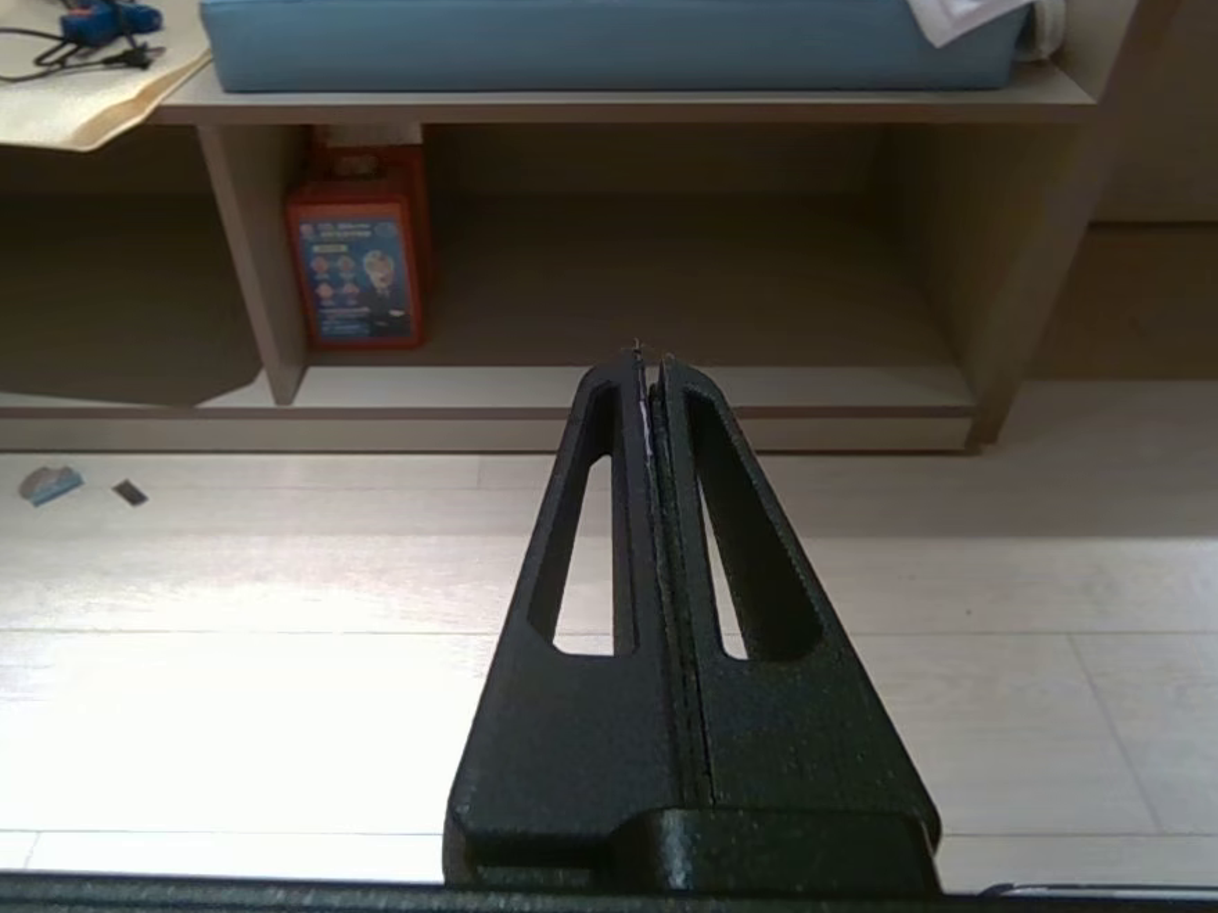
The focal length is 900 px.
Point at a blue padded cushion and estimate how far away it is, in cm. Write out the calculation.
Pixel: (518, 0)
Opposite edges: (202, 4), (905, 1)
Size in pixels = sqrt((905 - 202)^2 + (4 - 1)^2) = 703 px
Real size: about 59.5 cm
Depth = focal length * real size / size in pixels = 900 * 59.5 / 703 = 76.2 cm
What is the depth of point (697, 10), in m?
0.763
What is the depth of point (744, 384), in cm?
104.0
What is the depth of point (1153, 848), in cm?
72.4
